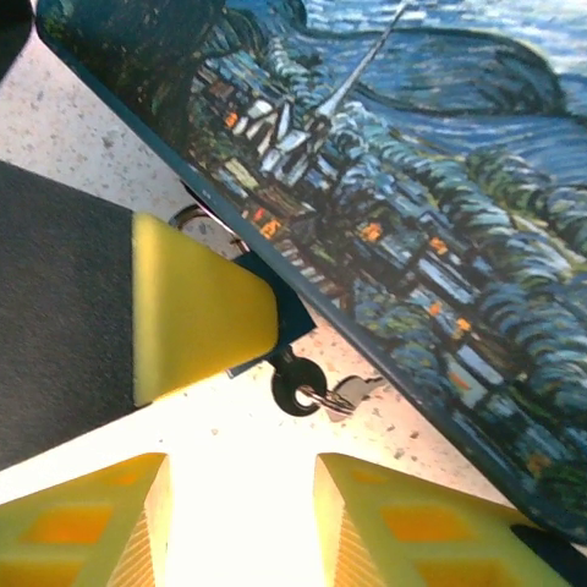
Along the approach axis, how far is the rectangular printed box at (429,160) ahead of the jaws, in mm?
Close to 5 mm.
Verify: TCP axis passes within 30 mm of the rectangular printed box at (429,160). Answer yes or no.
No
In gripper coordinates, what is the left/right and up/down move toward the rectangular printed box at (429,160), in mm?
It's 28 mm to the right and 59 mm up.
